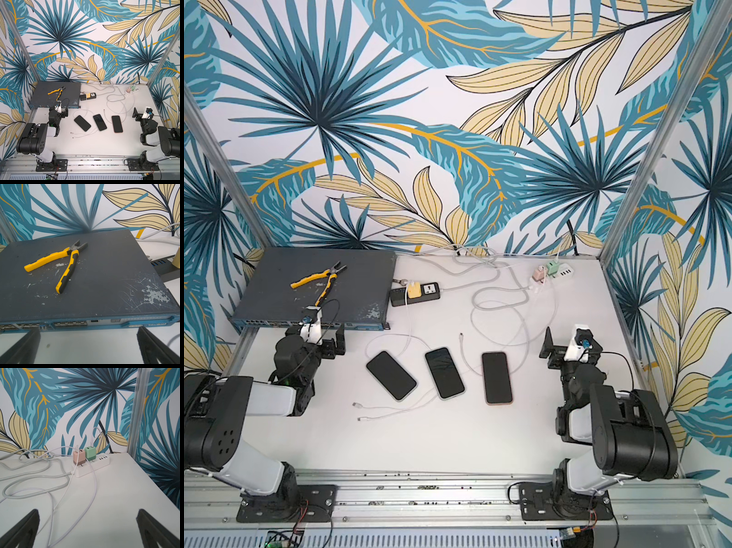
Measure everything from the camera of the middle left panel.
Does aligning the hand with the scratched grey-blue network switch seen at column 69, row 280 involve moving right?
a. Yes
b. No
b. No
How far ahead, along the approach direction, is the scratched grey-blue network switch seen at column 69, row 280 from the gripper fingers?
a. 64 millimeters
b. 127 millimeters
b. 127 millimeters
